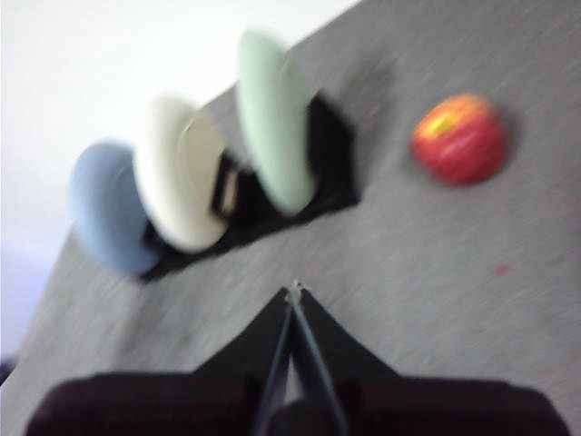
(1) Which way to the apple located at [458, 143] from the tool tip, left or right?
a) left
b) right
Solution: b
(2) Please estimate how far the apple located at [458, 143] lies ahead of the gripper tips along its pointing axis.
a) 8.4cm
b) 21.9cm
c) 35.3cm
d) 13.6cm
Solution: b
